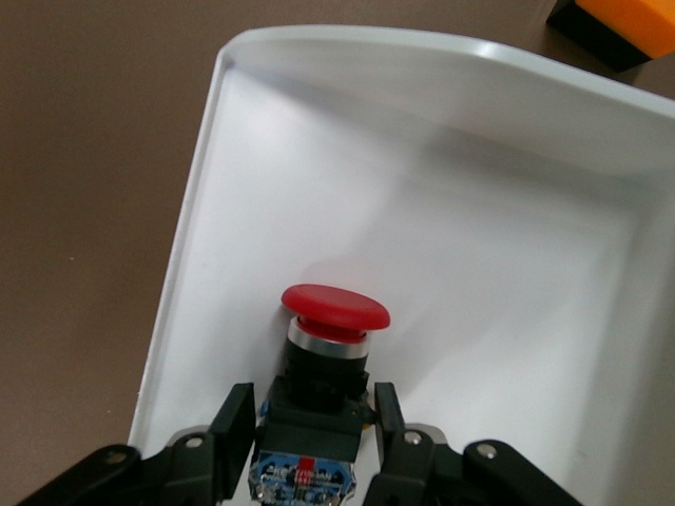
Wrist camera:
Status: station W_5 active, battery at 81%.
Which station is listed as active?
Station W_5 is listed as active.
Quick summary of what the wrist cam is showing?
A red mushroom-head push button sits between black gripper fingers over a white tray on a brown surface, with part of an orange and black object at the top right.
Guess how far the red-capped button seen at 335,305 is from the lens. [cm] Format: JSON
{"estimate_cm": 13.6}
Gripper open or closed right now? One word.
Open
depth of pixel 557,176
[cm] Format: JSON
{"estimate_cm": 17.1}
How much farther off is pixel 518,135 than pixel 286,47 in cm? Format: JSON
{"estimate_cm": 2.7}
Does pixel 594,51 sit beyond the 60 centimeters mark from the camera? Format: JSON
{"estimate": false}
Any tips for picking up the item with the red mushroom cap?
Grip it by the black body and avoid pressing the cap or touching the exposed circuitry at its base.
